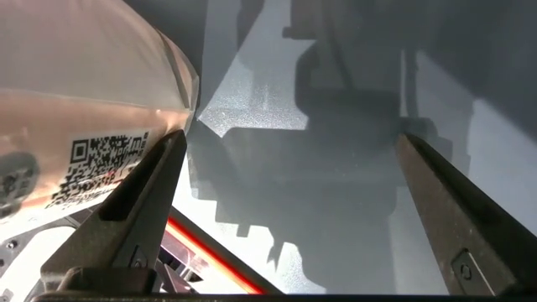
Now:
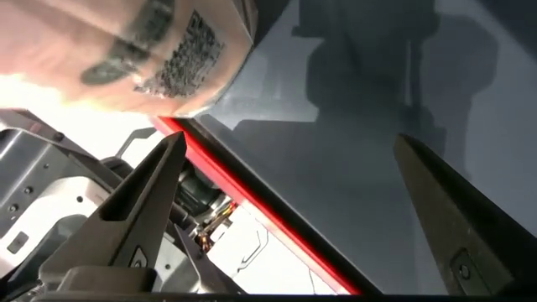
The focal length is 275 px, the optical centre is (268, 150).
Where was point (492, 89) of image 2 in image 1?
[413, 123]
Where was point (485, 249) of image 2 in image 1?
on the gripper
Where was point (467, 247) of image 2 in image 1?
on the gripper
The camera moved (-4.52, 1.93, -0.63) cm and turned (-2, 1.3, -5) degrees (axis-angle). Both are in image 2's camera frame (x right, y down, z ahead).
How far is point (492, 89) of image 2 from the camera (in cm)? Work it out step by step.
In image 1: (413, 123)
Lens distortion: small
Corrected for the turn = (413, 123) rotated by (2, -1.3, 5) degrees = (408, 126)
Disparity in x = 408 - 492 = -84 px
Pixels from centre = 408 - 268 = 140 px
Depth = (focal length × move right - pixels from centre × move ahead) / disparity = (275 × (-4.52) - 140 × (-0.63)) / (-84) = (-1243 - (-88.2)) / (-84) = -1154.8 / (-84) = 13.7 cm
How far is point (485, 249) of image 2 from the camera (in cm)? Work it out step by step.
In image 1: it moves with the camera, so can't triangulate
Depth by eye ≈ 6.8 cm
